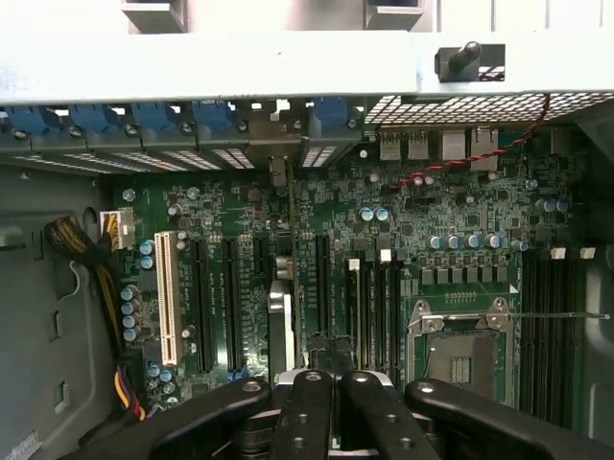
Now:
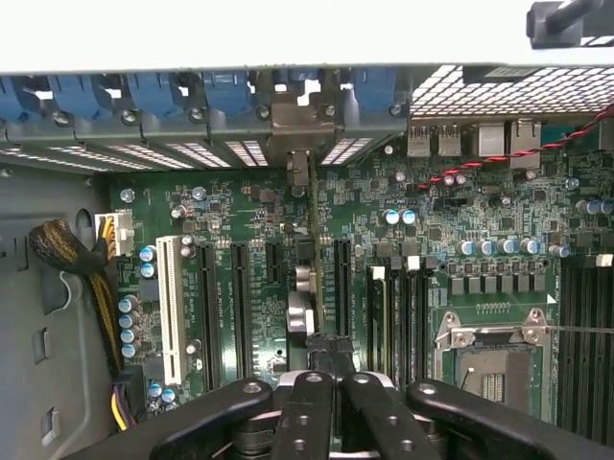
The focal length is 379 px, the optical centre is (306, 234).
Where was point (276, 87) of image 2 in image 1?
[253, 105]
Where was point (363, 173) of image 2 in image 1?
[341, 175]
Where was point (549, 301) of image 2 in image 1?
[511, 291]
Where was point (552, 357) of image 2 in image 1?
[514, 342]
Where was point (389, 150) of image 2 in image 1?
[364, 154]
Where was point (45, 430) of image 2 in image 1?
[57, 400]
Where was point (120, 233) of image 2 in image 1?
[122, 228]
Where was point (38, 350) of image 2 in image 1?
[52, 330]
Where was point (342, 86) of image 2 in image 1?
[307, 104]
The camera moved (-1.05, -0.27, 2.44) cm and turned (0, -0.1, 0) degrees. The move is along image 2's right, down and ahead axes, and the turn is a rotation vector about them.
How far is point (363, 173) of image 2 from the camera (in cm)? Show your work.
In image 1: (341, 175)
Lens distortion: small
With the camera's turn undone = (341, 175) rotated by (0, 0.1, 0) degrees = (342, 175)
Parallax in x = 342 - 363 = -21 px
Pixels from centre = 342 - 306 = 36 px
Depth = (focal length * move right - pixels from centre * move ahead) / parallax = (379 * (-1.05) - 36 * 2.44) / (-21) = (-397.95 - 87.84) / (-21) = -485.79 / (-21) = 23.1 cm
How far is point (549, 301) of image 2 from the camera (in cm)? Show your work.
In image 1: (511, 291)
Lens distortion: small
With the camera's turn undone = (511, 291) rotated by (0, 0.1, 0) degrees = (512, 291)
Parallax in x = 512 - 549 = -37 px
Pixels from centre = 512 - 306 = 206 px
Depth = (focal length * move right - pixels from centre * move ahead) / parallax = (379 * (-1.05) - 206 * 2.44) / (-37) = (-397.95 - 502.64) / (-37) = -900.59 / (-37) = 24.3 cm
